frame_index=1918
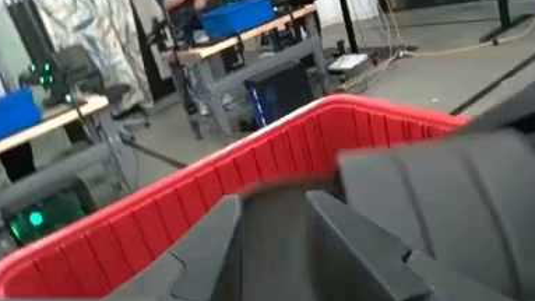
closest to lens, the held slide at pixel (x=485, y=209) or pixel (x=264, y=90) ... the held slide at pixel (x=485, y=209)
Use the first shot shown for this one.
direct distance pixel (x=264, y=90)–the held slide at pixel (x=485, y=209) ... 3.35 m
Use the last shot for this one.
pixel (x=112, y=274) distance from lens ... 0.58 m
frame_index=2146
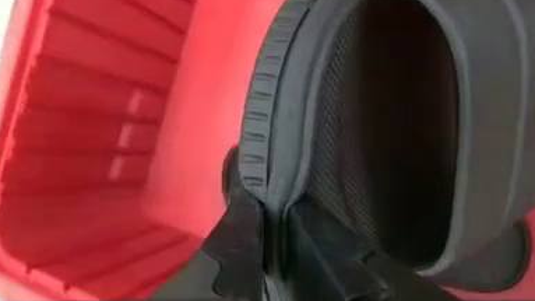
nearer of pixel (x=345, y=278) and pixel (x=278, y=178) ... pixel (x=345, y=278)
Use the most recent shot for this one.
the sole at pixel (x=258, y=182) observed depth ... 0.10 m
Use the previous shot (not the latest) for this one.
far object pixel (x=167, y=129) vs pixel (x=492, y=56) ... pixel (x=167, y=129)
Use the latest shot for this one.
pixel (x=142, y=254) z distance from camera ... 0.36 m
